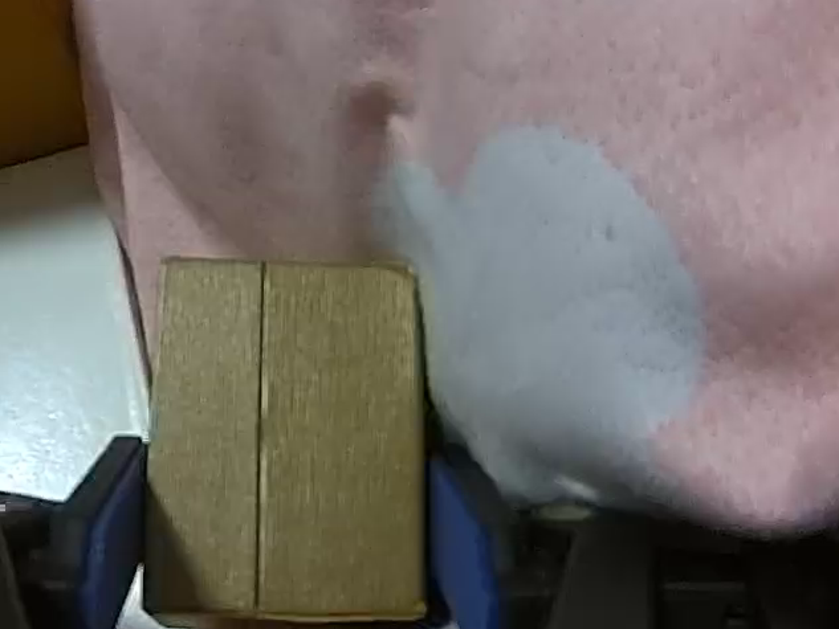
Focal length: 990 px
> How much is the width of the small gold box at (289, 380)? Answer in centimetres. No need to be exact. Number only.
3
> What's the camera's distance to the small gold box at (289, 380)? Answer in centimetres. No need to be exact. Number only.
12
